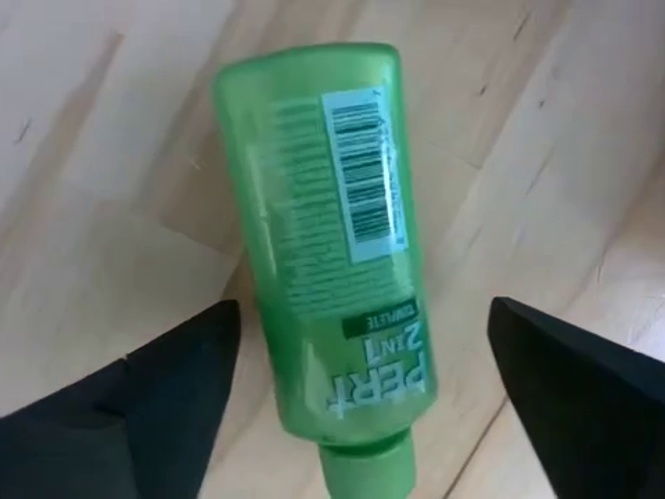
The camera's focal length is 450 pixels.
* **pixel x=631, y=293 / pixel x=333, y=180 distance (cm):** 9.6
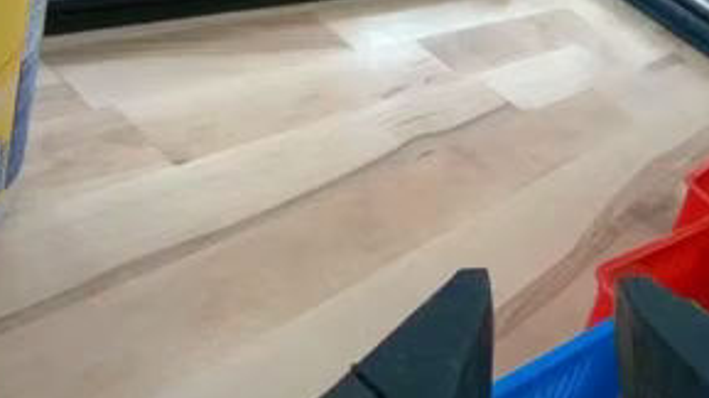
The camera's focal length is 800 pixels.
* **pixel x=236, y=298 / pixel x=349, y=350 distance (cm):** 4.4
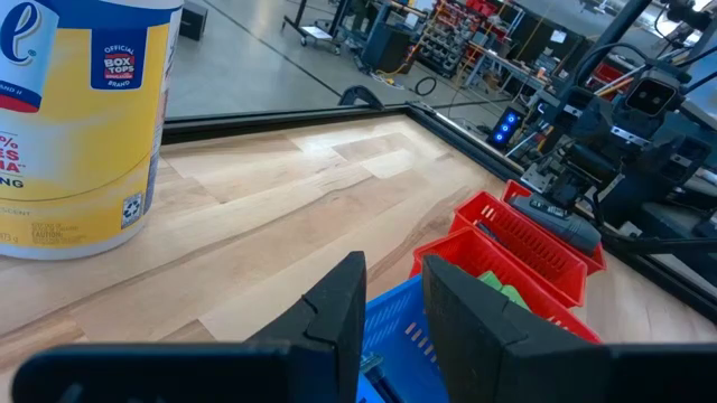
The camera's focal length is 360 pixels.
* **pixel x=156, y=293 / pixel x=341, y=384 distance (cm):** 21.8
